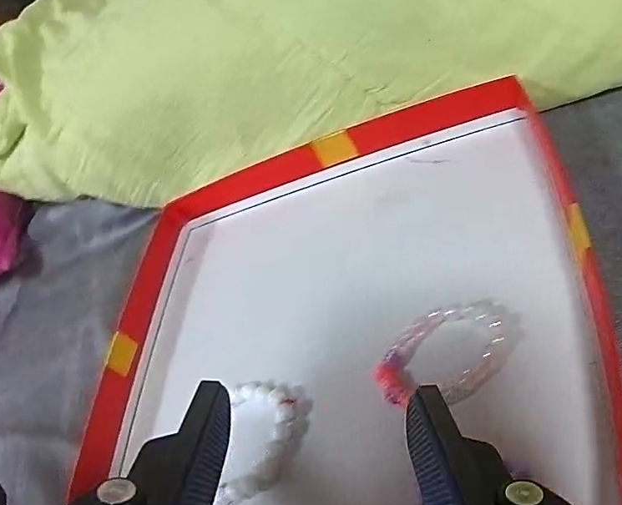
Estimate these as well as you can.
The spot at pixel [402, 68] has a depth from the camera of 311mm.
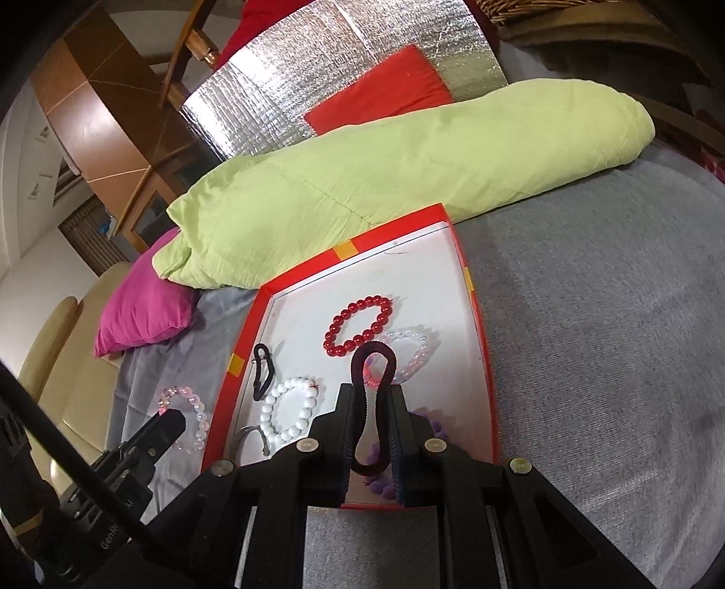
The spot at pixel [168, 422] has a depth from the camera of 142mm.
